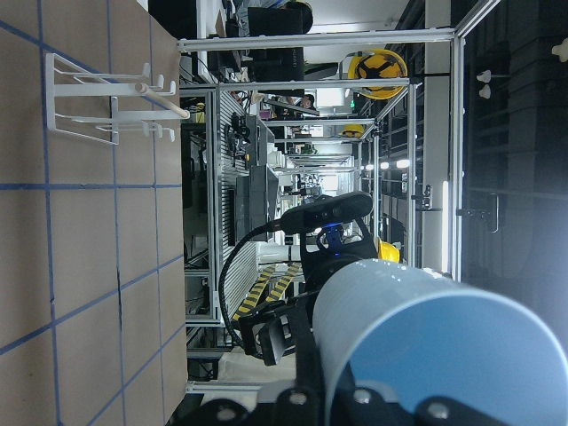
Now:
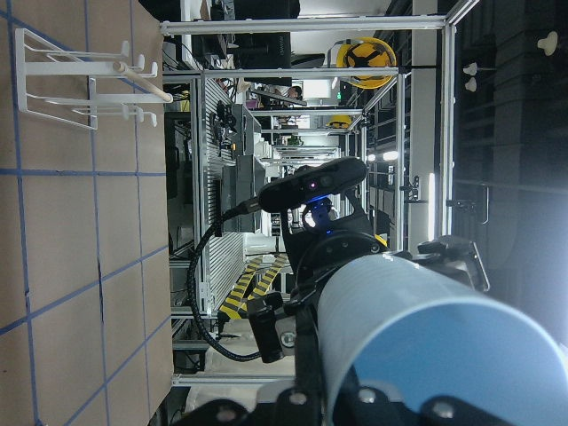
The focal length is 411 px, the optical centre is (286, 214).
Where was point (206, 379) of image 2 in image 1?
[219, 386]
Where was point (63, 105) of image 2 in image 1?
[88, 123]
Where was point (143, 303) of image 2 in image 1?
[160, 311]
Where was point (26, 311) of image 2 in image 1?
[51, 317]
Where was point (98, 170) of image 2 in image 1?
[119, 184]
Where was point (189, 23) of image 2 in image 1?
[205, 40]
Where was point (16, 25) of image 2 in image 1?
[46, 50]
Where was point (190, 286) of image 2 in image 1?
[204, 294]
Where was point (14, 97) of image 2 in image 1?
[44, 117]
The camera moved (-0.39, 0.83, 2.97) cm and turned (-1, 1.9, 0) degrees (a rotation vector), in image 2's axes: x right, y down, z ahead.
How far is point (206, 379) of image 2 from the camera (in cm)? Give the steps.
Match in image 1: (219, 386)
Lens distortion: small
Without the rotation = (219, 386) rotated by (1, -1.9, 0) degrees = (205, 379)
Parallax in x = 205 − 206 = -1 px, too small to triangulate
Depth by eye ≈ 143.9 cm
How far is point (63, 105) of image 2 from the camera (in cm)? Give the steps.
Match in image 1: (88, 123)
Lens distortion: small
Without the rotation = (88, 123) rotated by (1, -1.9, 0) degrees = (70, 114)
Parallax in y = 114 − 105 = 9 px, too small to triangulate
Depth by eye ≈ 77.6 cm
